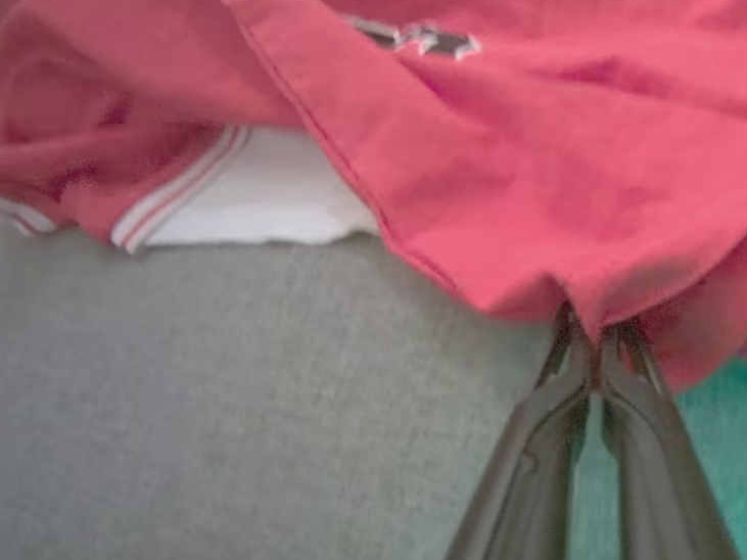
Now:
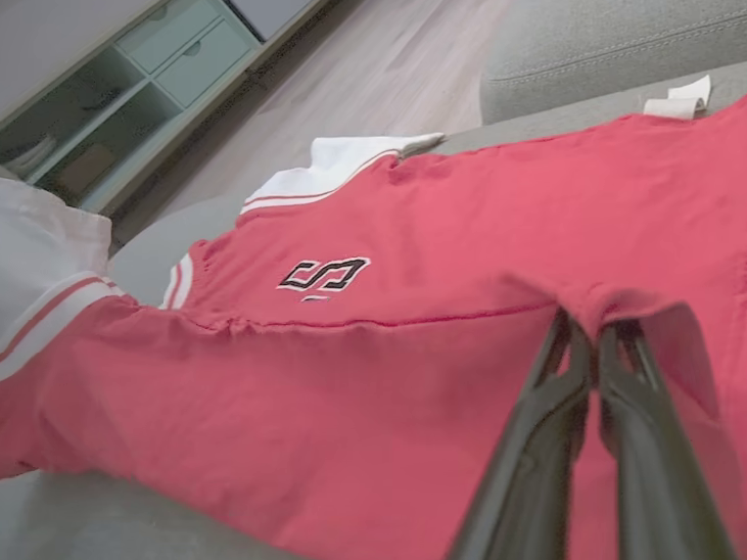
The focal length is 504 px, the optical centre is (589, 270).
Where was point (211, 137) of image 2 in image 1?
hidden
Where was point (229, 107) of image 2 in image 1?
hidden
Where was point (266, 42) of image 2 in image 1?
out of view
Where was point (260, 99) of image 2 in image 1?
hidden
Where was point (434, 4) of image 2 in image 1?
out of view
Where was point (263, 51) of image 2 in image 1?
out of view
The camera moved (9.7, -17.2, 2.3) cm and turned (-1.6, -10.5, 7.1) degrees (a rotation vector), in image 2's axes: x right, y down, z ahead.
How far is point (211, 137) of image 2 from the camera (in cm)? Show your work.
In image 1: hidden, so can't triangulate
Depth: about 208.4 cm
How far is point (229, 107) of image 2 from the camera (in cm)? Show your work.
In image 1: hidden, so can't triangulate
Depth: about 219.8 cm
